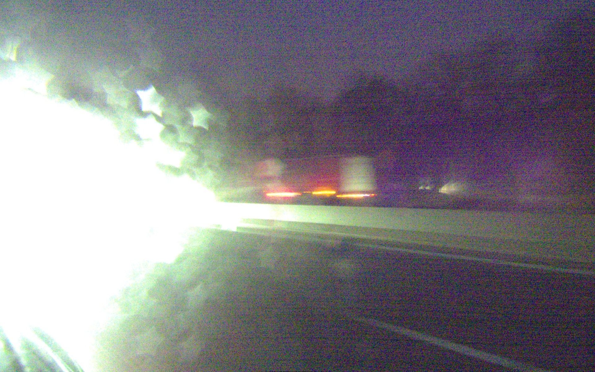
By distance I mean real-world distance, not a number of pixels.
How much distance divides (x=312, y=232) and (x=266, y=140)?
6267cm

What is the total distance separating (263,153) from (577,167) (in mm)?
58830

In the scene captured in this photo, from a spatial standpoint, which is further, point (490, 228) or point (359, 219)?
point (359, 219)

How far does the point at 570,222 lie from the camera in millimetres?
6265

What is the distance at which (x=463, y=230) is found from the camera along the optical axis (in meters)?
7.57

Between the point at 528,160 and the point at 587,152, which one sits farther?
the point at 528,160

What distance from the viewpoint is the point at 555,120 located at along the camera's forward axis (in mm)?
38069

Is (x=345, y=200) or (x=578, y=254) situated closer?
(x=578, y=254)

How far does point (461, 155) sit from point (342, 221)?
102 feet

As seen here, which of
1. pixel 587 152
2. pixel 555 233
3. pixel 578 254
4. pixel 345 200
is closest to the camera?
pixel 578 254

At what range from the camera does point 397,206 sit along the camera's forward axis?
8886mm

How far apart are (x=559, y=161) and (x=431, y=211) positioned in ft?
93.4

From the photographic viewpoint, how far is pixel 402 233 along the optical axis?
855 cm

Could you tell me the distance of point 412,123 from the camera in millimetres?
50344

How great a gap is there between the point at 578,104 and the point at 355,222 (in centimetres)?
4300

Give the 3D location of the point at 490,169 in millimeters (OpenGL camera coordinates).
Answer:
(22077, 1704, -34522)

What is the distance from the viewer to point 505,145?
35.0 m

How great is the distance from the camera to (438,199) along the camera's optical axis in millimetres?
8438

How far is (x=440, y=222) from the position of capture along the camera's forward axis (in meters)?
7.96

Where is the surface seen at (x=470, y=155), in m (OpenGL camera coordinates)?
(19.29, 3.14, -33.57)

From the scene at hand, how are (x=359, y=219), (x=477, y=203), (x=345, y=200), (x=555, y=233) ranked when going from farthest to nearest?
(x=345, y=200)
(x=359, y=219)
(x=477, y=203)
(x=555, y=233)

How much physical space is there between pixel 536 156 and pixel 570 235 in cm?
2898

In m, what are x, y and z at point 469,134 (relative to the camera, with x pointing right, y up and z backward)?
(25.59, 7.06, -44.69)
